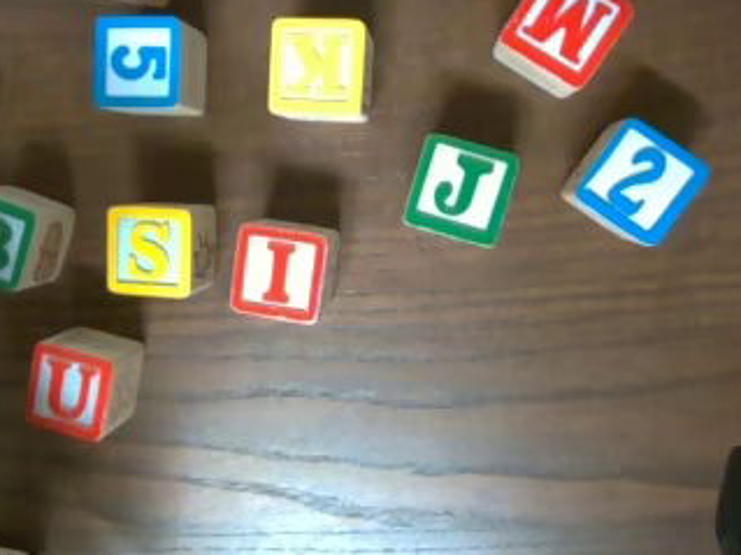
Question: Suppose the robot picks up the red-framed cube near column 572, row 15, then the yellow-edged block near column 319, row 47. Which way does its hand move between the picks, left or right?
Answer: left

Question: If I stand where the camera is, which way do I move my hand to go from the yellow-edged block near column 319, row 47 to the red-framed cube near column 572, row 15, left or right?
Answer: right

